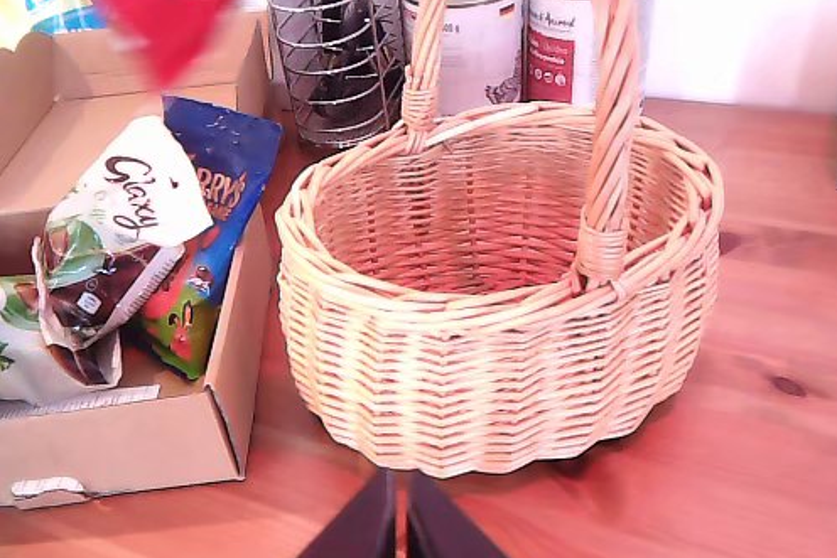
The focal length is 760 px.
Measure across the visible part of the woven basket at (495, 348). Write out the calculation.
Actual size ≈ 19.9 cm
Edge pixels: (286, 201), (723, 201)
Apparent size = 723 − 286 = 437 px
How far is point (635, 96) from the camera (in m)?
0.26
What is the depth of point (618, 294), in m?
0.30
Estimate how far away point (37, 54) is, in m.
0.64
